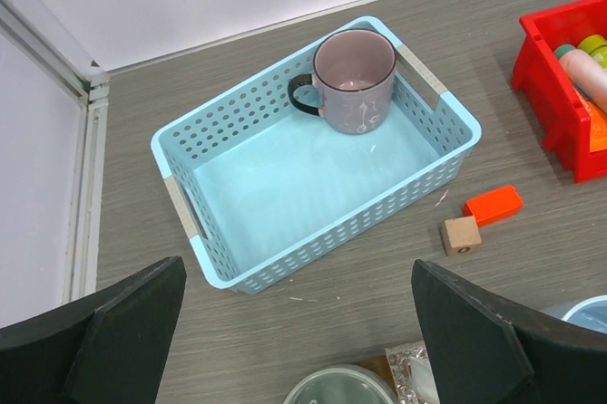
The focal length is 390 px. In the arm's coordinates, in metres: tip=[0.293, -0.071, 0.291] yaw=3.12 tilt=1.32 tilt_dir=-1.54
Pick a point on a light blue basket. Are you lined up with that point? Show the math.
Light blue basket: at (283, 185)
Going straight down, the gripper lands at: (352, 350)
Error right in the picture: about -0.072 m
Error up in the picture: about 0.193 m
Picture right, in the arm's axes = (cos(yaw), sin(yaw)) = (cos(3.12), sin(3.12)) = (-1.000, 0.022)
Picture up, in the arm's axes = (-sin(yaw), cos(yaw)) = (-0.022, -1.000)
Move = error right * picture right + error up * picture up = -0.072 * (-1.000, 0.022) + 0.193 * (-0.022, -1.000) = (0.068, -0.195) m
Target = tip + move = (0.293, -0.071) + (0.068, -0.195) = (0.361, -0.266) m
Distance to move = sqrt(0.068^2 + (-0.195)^2) = 0.207 m
Lined up (within 0.02 m)? 0.207 >= 0.02, so no
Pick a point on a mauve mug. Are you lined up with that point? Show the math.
Mauve mug: at (350, 77)
Going straight down, the gripper lands at: (352, 350)
Error right in the picture: about 0.019 m
Error up in the picture: about 0.309 m
Picture right, in the arm's axes = (cos(yaw), sin(yaw)) = (cos(3.12), sin(3.12)) = (-1.000, 0.022)
Picture up, in the arm's axes = (-sin(yaw), cos(yaw)) = (-0.022, -1.000)
Move = error right * picture right + error up * picture up = 0.019 * (-1.000, 0.022) + 0.309 * (-0.022, -1.000) = (-0.026, -0.309) m
Target = tip + move = (0.293, -0.071) + (-0.026, -0.309) = (0.267, -0.380) m
Distance to move = sqrt((-0.026)^2 + (-0.309)^2) = 0.310 m
Lined up (within 0.02 m)? 0.310 >= 0.02, so no
